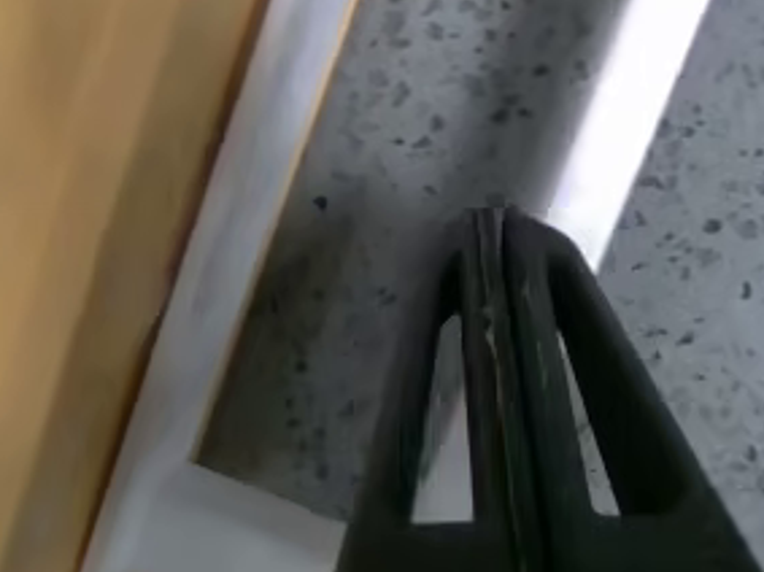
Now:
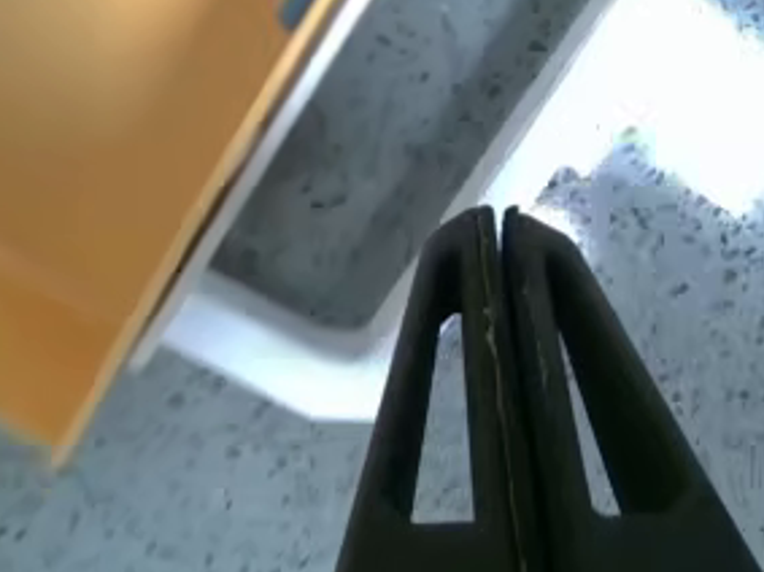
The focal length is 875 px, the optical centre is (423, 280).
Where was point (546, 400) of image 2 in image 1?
on the gripper
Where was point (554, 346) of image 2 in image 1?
on the gripper
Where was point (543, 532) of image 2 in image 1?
on the gripper
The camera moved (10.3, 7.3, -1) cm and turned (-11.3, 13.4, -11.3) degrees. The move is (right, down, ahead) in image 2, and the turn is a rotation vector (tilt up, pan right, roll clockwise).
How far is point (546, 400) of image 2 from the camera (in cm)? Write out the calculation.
Same point in image 1: it moves with the camera, so can't triangulate
Depth by eye ≈ 8.4 cm
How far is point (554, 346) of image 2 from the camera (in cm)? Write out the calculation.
Same point in image 1: it moves with the camera, so can't triangulate
Depth by eye ≈ 9.0 cm
